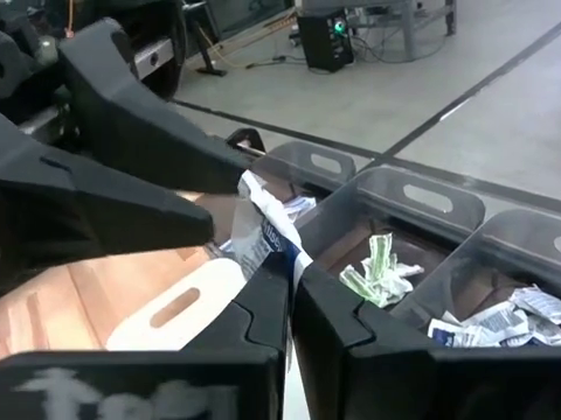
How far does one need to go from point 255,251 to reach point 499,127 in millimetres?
2384

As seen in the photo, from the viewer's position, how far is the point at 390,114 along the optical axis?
256.1 cm

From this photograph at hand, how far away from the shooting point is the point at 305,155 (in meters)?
0.535

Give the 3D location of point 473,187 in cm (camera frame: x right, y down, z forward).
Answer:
(88.7, -10.6, 179.7)

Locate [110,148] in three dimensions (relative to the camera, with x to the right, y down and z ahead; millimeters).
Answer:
(-64, -23, 140)

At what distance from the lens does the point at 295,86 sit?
3446mm

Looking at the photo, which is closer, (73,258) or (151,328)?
(73,258)

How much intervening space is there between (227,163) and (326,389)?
0.070m

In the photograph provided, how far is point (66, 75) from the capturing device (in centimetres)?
13.1

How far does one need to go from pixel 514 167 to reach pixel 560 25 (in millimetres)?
1931

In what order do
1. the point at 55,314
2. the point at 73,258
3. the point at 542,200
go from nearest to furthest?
the point at 73,258
the point at 55,314
the point at 542,200

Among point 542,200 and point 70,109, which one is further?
point 542,200

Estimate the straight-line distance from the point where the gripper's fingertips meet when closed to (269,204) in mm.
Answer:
21

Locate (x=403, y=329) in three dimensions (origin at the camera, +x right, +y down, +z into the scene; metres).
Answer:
(0.020, 0.020, 0.065)

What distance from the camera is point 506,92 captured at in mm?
2389

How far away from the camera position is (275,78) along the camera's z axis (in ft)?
12.411

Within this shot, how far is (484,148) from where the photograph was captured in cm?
201.2

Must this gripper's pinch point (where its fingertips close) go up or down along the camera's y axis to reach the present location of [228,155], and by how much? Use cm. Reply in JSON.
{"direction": "up", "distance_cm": 3.4}

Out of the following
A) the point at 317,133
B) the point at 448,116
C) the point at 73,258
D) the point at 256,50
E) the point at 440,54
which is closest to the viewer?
the point at 73,258

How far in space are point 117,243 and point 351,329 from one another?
77 millimetres

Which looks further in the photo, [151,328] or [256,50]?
[256,50]

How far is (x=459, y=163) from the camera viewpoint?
6.462 feet

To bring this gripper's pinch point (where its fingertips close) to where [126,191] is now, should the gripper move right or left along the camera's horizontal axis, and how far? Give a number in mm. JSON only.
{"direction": "left", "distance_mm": 46}

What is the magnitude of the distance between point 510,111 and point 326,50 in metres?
1.739

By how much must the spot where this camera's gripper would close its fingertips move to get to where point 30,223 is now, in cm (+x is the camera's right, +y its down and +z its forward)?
(-8.2, -1.3, 0.4)

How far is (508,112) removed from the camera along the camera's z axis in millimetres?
2215

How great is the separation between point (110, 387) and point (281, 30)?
5.619 m
